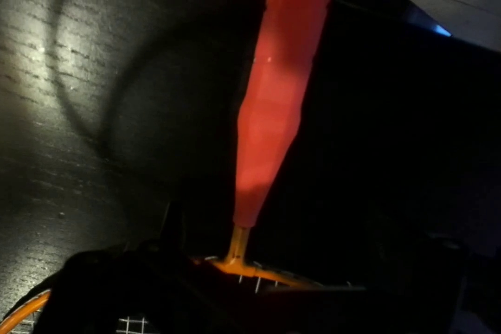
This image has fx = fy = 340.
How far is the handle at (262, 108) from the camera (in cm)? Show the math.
Real size ≈ 2.7 cm
Edges: (241, 103), (300, 117)
Size in pixels = √((300 - 241)² + (117 - 103)²) = 61 px
Depth = focal length × real size / size in pixels = 340 × 2.7 / 61 = 15.0 cm
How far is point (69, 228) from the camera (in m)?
0.186
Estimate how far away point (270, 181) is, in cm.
16.1
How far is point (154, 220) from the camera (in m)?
0.185
